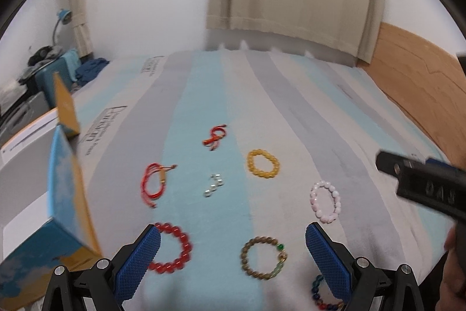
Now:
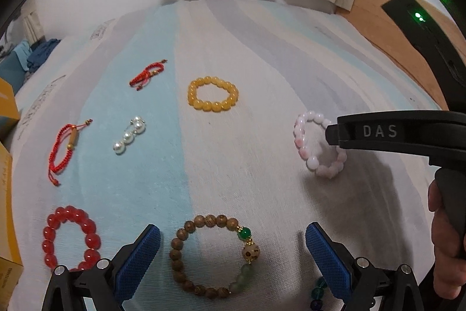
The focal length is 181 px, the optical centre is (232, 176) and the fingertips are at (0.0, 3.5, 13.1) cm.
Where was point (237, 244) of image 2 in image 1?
[276, 252]
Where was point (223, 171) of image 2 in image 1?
[270, 214]
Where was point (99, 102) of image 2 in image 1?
[178, 149]
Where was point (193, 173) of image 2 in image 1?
[254, 214]
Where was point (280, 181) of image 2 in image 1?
[301, 222]
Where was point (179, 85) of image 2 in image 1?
[240, 152]
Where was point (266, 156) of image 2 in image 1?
[293, 208]
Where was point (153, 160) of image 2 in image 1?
[230, 203]
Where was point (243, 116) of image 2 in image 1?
[282, 182]
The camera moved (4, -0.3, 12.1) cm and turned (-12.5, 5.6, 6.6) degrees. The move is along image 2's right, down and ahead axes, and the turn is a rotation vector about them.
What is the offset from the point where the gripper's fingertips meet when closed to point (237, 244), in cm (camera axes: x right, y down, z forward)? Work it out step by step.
In image 1: (276, 252)
Lens distortion: too large to triangulate
Depth by eye ≈ 11.9 cm
Right of the camera ≈ 0.3 cm
Down from the camera ≈ 4.7 cm
Offset = (right, down, depth) - fingertips = (0.3, 4.7, 11.9) - (0.0, 3.5, 13.1) = (0.3, 1.2, -1.2) cm
Is that point where the fingertips would close? yes
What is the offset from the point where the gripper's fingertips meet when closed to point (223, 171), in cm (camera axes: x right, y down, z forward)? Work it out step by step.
In image 1: (270, 214)
Lens distortion: too large to triangulate
Depth by eye ≈ 14.5 cm
Right of the camera = (x - centre x) × depth / focal length = (223 - 232) × 14.5 / 181 = -0.7 cm
Down from the camera = (y - centre y) × depth / focal length = (171 - 176) × 14.5 / 181 = -0.4 cm
Offset = (right, down, depth) - fingertips = (-0.7, -0.4, 14.5) - (0.0, 3.5, 13.1) = (-0.7, -3.9, 1.4) cm
Is that point where the fingertips would close? no
